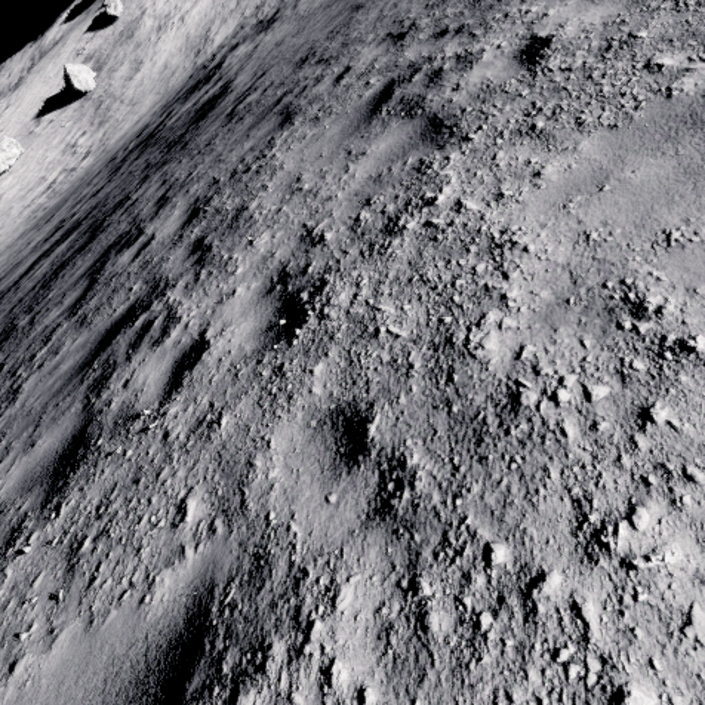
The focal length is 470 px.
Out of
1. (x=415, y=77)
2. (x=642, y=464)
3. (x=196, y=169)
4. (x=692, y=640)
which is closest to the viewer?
(x=692, y=640)

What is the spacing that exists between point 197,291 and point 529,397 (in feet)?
12.1

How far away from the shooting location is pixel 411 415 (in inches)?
90.5

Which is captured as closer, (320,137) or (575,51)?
(575,51)

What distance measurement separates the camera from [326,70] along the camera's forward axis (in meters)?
8.29

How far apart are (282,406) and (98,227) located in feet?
34.2

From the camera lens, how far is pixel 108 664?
2.38 meters

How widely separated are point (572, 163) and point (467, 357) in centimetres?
152

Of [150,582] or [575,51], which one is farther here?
[575,51]

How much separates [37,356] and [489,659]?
22.3ft

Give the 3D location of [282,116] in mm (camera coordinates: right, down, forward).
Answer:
(-1150, -3959, 7807)

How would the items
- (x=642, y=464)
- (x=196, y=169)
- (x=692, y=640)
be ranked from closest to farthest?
(x=692, y=640) < (x=642, y=464) < (x=196, y=169)

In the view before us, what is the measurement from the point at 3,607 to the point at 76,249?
953 centimetres

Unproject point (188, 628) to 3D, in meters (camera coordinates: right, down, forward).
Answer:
(-0.73, 1.23, 2.25)

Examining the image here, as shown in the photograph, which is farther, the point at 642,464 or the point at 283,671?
the point at 283,671

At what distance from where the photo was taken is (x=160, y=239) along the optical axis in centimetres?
697

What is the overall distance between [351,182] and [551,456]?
133 inches

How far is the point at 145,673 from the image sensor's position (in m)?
2.23

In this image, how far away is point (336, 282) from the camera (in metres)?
3.43

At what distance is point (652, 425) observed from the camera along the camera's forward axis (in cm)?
169

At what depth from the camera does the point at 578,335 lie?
6.76ft

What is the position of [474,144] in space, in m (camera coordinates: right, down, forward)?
(0.97, -1.64, 3.60)

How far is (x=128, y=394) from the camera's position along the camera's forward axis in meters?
4.13
